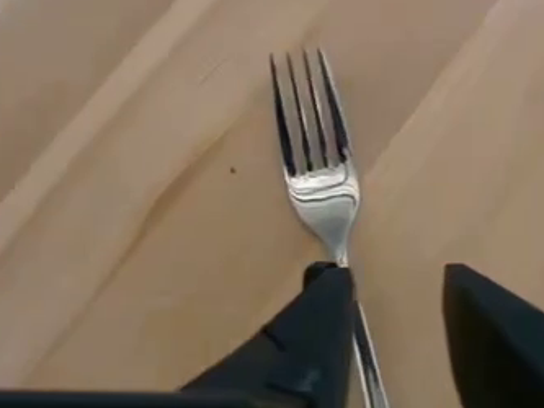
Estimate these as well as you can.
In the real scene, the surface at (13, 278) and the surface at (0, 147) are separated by fifty millimetres, point to point.
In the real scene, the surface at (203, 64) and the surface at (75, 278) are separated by ninety-four millimetres, point to point.
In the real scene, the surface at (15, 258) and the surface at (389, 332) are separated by one hundred forty millimetres, point to point.
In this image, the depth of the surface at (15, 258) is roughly two hundred six millimetres.
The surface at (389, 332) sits one hundred eighty-six millimetres from the camera.
